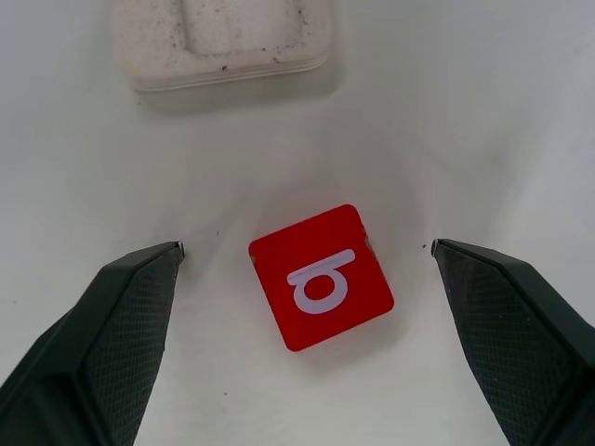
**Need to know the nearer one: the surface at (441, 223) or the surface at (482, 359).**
The surface at (482, 359).

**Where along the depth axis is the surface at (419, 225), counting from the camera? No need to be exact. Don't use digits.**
Eleven centimetres.

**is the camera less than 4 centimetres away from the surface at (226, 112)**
No.

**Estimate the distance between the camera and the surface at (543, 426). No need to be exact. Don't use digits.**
Six centimetres.

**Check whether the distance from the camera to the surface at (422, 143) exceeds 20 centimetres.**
No.

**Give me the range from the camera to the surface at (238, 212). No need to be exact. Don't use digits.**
Eleven centimetres.

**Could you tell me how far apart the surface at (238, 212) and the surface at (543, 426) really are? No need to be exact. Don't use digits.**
Eight centimetres.

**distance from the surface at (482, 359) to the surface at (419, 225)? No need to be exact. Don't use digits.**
Four centimetres.

